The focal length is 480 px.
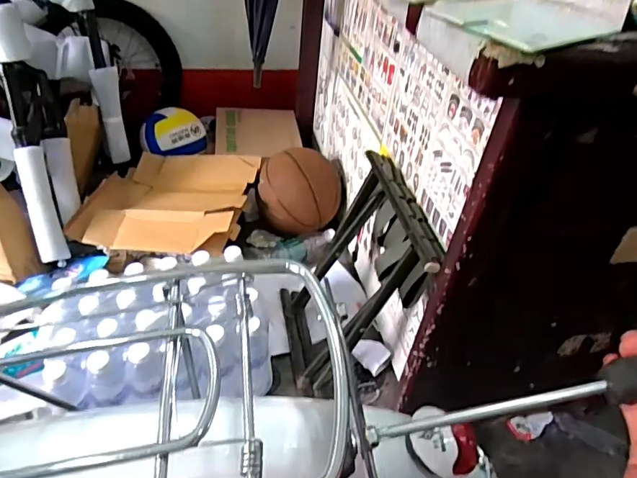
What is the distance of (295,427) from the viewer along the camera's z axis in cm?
30.1

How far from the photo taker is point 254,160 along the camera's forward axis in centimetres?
131.3

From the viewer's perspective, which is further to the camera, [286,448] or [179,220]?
[179,220]

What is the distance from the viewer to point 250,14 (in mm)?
1111

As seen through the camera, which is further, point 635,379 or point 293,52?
point 293,52

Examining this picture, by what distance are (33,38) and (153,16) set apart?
0.404 m

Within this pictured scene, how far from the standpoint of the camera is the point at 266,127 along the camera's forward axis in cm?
150.8

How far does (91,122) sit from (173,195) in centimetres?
30.6

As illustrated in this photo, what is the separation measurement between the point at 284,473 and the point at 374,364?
2.448ft

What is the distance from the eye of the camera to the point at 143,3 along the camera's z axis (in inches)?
55.76

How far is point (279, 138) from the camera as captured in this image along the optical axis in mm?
1480

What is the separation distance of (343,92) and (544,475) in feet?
3.144

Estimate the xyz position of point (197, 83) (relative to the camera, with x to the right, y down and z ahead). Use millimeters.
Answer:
(-406, -522, 1590)

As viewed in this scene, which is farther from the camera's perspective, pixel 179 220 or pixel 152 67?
pixel 152 67

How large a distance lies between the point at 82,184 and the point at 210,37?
66.0 cm

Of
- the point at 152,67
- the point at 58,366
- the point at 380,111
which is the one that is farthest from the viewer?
the point at 152,67

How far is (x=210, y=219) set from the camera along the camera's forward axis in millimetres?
1113

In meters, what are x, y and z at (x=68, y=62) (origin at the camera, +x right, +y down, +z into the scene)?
(-0.663, -0.468, 1.258)

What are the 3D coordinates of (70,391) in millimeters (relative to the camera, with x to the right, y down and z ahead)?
(-391, 241, 751)

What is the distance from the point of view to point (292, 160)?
1215 millimetres

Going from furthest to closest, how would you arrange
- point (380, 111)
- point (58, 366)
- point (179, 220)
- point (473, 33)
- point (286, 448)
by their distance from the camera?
point (179, 220) → point (380, 111) → point (58, 366) → point (473, 33) → point (286, 448)

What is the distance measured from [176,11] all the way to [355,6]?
686mm

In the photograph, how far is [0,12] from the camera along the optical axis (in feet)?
3.311
